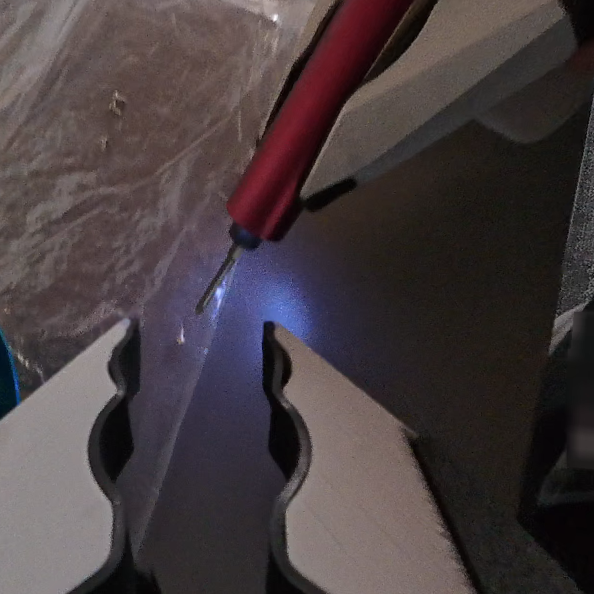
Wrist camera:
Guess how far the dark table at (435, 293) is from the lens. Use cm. about 19.9 centimetres
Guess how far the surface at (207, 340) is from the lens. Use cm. about 19.4 centimetres
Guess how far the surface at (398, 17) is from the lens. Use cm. about 14.0 centimetres
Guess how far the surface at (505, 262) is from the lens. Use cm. about 20.3 centimetres
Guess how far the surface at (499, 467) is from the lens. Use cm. about 17.4 centimetres
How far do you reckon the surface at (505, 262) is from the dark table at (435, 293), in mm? about 26 millimetres
